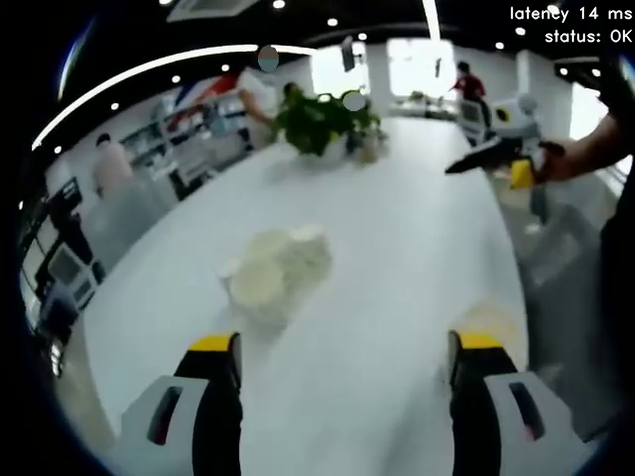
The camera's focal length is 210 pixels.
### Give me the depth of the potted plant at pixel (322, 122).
59.0 cm

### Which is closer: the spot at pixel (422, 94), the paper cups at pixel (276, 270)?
the paper cups at pixel (276, 270)

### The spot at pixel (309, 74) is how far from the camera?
393.5 cm

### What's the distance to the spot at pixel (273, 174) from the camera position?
77.4 cm

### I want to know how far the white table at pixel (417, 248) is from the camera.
37.0 cm

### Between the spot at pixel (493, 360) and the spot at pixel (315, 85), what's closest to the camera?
the spot at pixel (493, 360)

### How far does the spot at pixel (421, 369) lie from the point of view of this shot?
21.2 cm

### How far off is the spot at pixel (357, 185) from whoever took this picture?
58.9 cm

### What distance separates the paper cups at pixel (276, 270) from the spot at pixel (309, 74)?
561.5 cm

